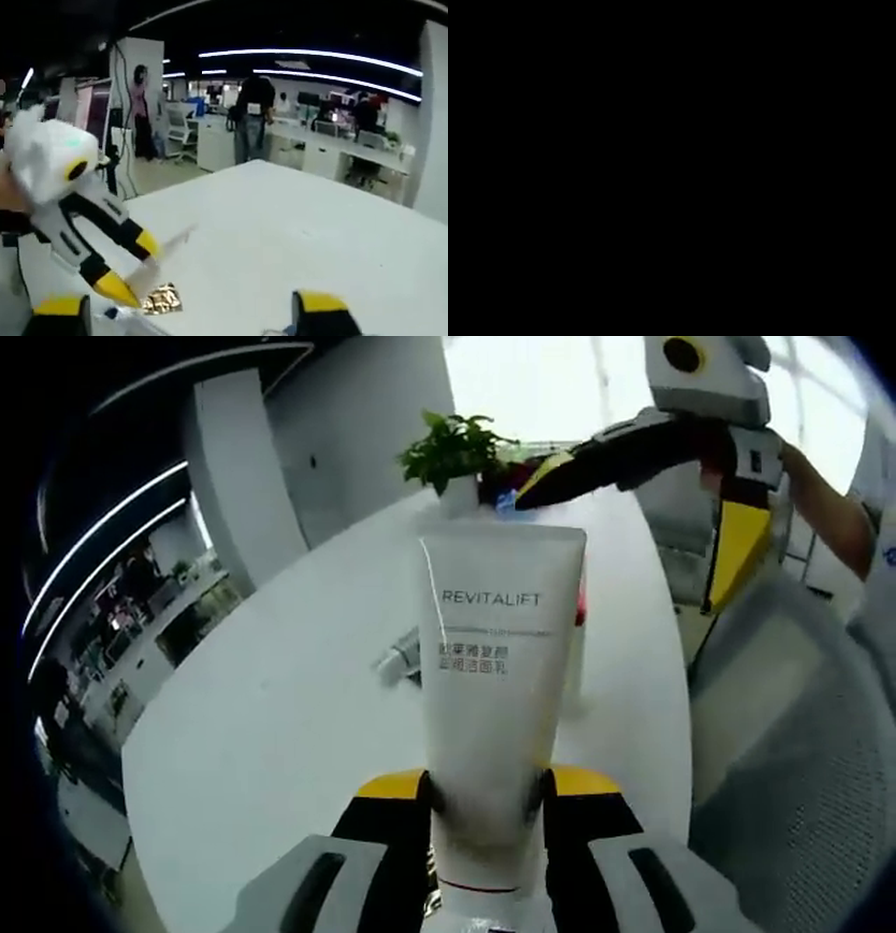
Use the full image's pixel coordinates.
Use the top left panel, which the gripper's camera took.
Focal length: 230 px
The picture puts the gold sachet @ (x=161, y=298) at a depth of 0.312 m.
The z-distance from the camera to pixel (x=282, y=249) is 0.478 m.
The z-distance from the camera to pixel (x=230, y=243) is 0.486 m.
Relative to the camera, pixel (x=185, y=168) sits at a depth of 3.252 m.
Looking at pixel (x=287, y=241) and pixel (x=278, y=206), the camera sits closer to pixel (x=287, y=241).
The straight-line distance between pixel (x=230, y=243) and the gold sachet @ (x=161, y=298) is 0.212 m.
The range from the camera to pixel (x=282, y=113) is 5.273 m.
